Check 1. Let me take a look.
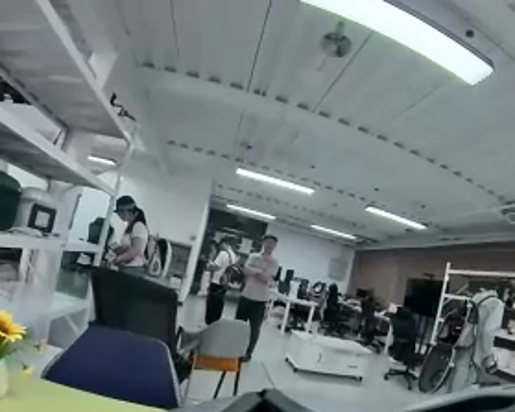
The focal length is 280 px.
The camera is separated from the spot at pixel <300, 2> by 1.83 metres.
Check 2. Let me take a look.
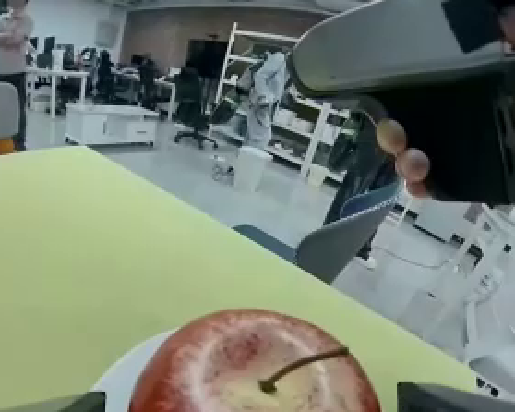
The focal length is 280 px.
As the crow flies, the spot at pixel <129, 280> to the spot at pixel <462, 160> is 0.23 metres.
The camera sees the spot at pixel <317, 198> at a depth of 3.50 metres.
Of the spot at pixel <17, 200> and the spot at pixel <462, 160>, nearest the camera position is the spot at pixel <462, 160>.
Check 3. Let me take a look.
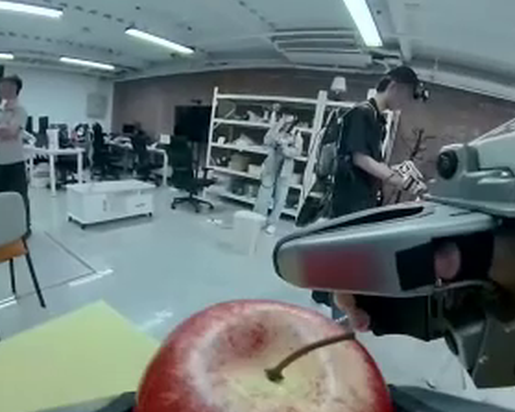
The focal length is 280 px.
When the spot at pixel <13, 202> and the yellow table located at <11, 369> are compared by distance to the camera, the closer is the yellow table located at <11, 369>.
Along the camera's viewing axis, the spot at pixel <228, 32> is 4.41 metres out.
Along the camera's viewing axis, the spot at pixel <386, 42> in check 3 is 3.55 metres out.
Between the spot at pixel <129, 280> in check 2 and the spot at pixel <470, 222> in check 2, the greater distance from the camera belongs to the spot at pixel <470, 222> in check 2.
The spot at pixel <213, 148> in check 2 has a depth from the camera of 4.23 metres.
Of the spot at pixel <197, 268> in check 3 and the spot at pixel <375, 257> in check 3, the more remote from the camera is the spot at pixel <197, 268> in check 3.
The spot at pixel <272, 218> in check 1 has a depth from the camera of 5.31 metres.
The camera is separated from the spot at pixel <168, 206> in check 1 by 5.32 metres.
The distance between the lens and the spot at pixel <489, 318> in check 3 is 0.11 metres.
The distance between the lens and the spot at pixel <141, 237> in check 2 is 0.25 metres.
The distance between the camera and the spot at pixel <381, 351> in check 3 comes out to 1.69 metres.
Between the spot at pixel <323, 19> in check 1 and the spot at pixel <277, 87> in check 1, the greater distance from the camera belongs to the spot at pixel <277, 87> in check 1.
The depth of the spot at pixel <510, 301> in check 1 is 3.12 metres.
